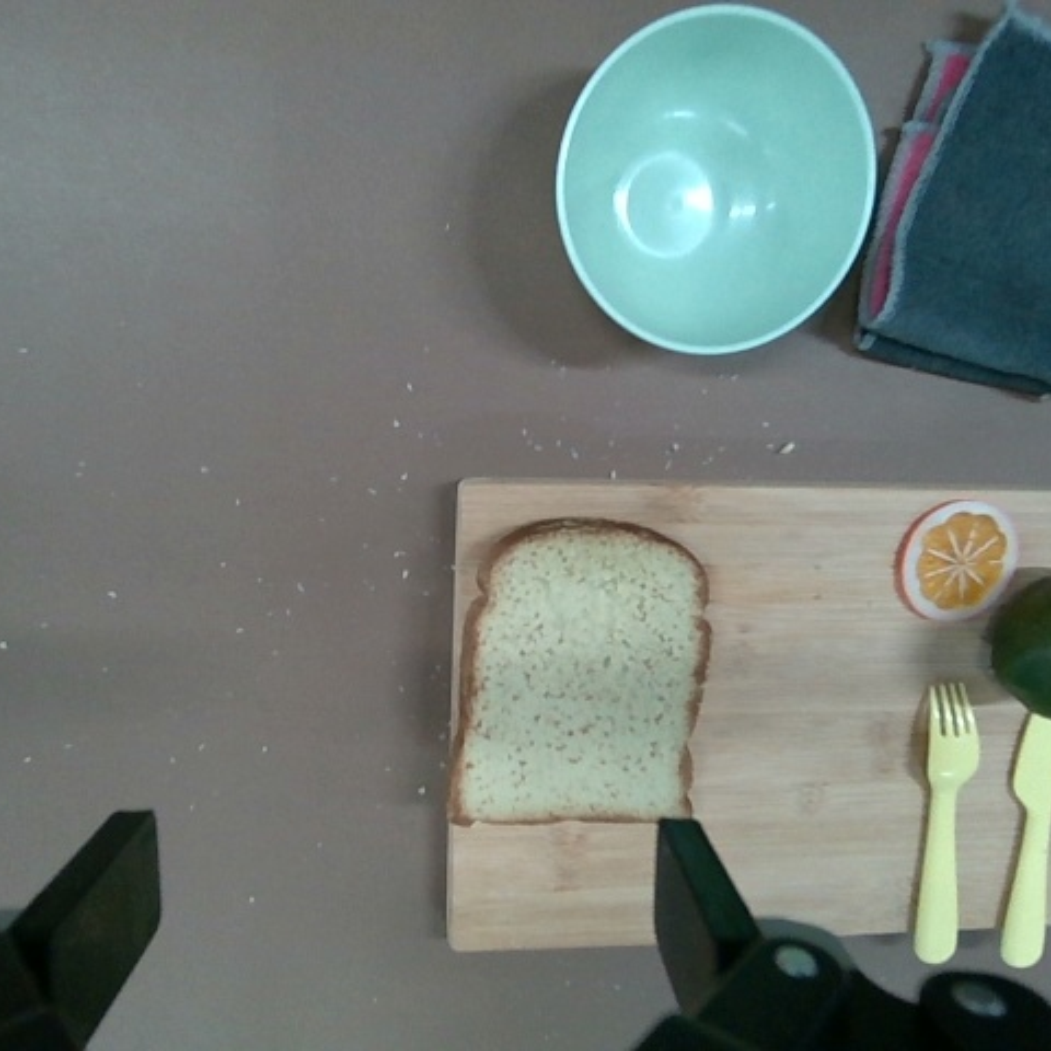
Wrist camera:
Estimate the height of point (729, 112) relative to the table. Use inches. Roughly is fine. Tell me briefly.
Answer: Its height is 1 inch.
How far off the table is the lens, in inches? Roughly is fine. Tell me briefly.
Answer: It's 15 inches up.
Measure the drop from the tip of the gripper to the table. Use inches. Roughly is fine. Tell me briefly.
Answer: I'd estimate 9 inches.
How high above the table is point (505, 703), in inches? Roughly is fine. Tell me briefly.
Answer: Its height is 1 inch.
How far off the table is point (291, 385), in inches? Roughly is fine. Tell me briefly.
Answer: Its height is 0 inches.
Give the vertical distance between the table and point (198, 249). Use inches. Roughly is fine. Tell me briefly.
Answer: It's 0 inches up.
